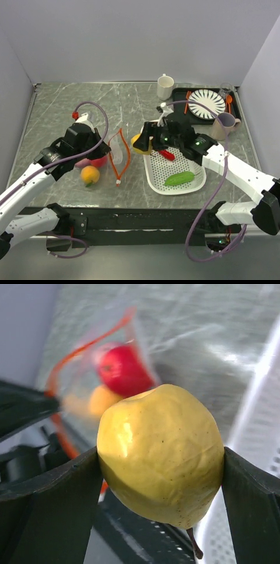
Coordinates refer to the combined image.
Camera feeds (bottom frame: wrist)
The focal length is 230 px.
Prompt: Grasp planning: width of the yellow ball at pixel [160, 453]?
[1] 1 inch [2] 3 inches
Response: [2] 3 inches

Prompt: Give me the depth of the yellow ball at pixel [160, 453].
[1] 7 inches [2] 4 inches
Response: [2] 4 inches

